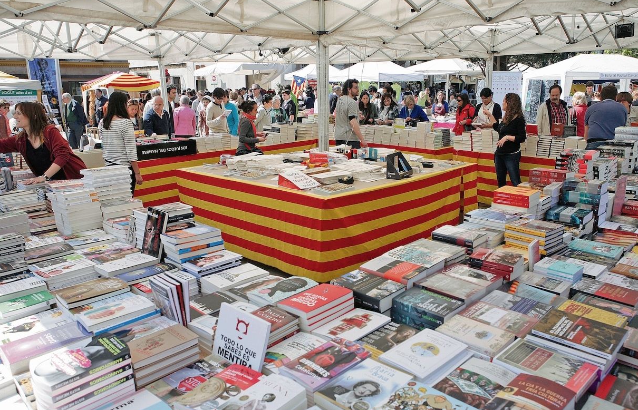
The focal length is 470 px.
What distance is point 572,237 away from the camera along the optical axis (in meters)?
3.06

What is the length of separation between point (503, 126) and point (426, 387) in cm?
459

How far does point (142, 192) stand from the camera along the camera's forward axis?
5718 millimetres

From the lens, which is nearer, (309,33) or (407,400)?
(407,400)

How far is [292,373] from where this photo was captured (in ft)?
5.23

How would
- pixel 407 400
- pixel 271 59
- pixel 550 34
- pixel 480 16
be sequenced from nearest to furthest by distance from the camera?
pixel 407 400 → pixel 480 16 → pixel 550 34 → pixel 271 59

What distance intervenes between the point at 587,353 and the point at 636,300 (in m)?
0.67

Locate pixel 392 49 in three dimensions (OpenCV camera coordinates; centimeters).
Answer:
(137, -290, 868)

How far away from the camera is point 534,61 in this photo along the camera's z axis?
26.5 meters

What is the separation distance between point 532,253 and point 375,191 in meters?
1.46

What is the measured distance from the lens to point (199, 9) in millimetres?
4697

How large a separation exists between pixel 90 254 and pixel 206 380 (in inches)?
58.9

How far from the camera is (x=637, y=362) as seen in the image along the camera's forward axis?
166cm

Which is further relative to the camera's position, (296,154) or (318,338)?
(296,154)

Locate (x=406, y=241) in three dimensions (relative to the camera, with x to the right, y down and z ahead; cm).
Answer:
(79, 33, 420)

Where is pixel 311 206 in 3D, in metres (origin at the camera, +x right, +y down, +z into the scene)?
(-0.05, 0.01, 3.57)

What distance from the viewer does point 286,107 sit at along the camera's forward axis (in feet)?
42.3

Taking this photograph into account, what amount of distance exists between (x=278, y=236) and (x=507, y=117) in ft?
10.5

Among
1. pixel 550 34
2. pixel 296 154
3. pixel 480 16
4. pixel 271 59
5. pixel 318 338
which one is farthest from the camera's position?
pixel 271 59

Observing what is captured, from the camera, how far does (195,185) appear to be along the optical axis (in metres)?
4.77

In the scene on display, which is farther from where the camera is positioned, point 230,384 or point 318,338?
point 318,338

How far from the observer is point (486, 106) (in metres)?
6.51

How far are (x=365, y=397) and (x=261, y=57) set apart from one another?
1030 cm
